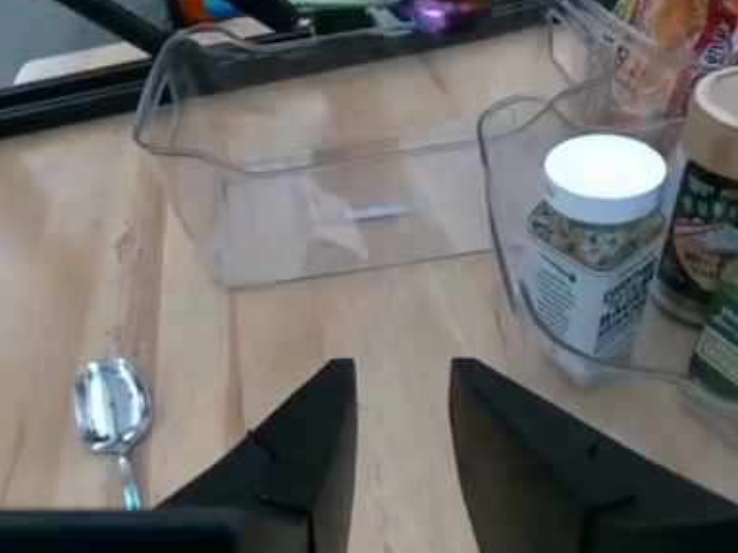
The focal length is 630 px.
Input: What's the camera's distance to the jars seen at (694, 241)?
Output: about 0.289 m
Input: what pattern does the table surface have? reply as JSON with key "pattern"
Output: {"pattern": "wood grain"}
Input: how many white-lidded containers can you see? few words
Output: just one
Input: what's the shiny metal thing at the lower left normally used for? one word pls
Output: Eating
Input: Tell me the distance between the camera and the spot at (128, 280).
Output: about 0.399 m
